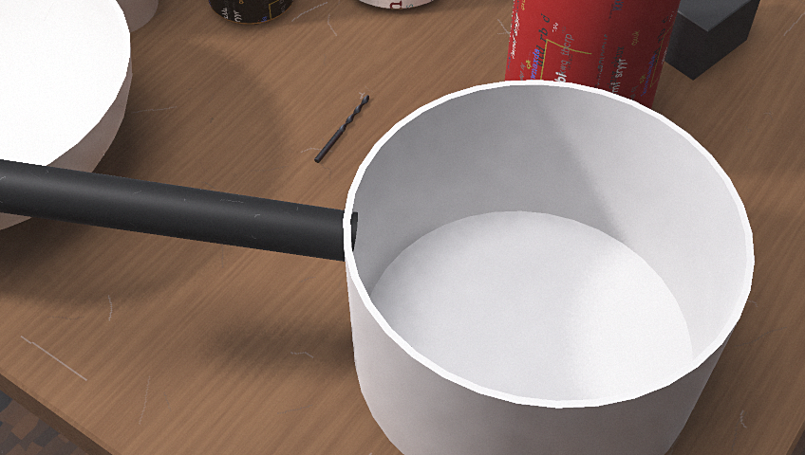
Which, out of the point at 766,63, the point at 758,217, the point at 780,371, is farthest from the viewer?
the point at 766,63

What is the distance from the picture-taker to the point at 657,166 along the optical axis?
1.746 ft

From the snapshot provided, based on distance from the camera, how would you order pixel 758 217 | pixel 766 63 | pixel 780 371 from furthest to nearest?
1. pixel 766 63
2. pixel 758 217
3. pixel 780 371

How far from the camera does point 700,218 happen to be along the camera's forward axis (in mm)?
520

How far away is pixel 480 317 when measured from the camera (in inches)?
21.93

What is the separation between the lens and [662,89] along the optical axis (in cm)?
65.7

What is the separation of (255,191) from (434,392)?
203mm

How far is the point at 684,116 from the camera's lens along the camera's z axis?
2.115 feet

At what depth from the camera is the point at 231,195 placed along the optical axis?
47.5 cm

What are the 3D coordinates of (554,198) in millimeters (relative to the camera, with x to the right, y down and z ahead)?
(78, -15, 586)

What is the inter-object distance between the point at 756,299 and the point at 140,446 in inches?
12.04

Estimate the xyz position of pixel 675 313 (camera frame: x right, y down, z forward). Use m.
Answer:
(0.133, 0.042, 0.560)

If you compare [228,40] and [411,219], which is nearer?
[411,219]

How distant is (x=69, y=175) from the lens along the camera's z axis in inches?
18.24

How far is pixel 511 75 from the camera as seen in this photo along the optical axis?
59.7cm

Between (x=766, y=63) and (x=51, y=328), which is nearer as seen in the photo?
(x=51, y=328)

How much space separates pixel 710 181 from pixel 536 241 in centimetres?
10.9

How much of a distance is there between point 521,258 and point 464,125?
81 mm

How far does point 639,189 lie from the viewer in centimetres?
55.1

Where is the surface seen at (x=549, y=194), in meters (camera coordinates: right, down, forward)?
(0.075, -0.017, 0.584)

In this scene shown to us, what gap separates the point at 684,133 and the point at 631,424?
0.453 ft

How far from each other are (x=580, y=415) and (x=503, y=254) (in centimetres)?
16.0
